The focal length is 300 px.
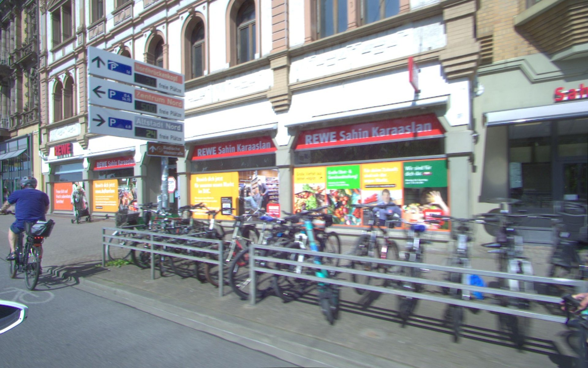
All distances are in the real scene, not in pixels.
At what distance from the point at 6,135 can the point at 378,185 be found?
2765 cm

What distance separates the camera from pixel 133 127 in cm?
682

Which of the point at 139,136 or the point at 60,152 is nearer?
the point at 139,136

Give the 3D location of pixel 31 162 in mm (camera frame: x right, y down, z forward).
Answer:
(-16626, -1665, 19007)

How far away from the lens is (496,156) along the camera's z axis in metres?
7.47

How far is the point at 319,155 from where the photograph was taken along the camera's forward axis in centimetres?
1060

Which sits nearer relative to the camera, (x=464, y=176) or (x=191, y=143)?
(x=464, y=176)

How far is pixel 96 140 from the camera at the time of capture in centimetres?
1502

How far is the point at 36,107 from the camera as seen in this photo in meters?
19.1

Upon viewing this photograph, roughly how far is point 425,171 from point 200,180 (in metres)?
7.88

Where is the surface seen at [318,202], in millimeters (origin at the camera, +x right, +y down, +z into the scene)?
(687, 367, 8655)

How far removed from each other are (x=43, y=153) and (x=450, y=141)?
71.4 ft

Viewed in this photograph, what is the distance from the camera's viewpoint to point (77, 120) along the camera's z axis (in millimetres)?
16097

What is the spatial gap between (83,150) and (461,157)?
17.4 meters

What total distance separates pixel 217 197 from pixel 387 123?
6349mm

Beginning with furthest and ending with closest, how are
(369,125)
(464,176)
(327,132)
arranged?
(327,132) > (369,125) > (464,176)

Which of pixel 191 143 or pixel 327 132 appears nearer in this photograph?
pixel 327 132

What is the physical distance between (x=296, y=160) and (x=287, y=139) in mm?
736

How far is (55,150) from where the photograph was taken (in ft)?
57.8

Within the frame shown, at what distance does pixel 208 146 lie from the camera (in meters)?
11.1

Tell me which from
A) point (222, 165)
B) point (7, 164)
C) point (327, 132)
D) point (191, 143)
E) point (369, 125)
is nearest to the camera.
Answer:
point (369, 125)

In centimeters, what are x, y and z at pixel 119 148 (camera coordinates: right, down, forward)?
(-810, -184, 1390)

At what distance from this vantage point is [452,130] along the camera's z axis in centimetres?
663
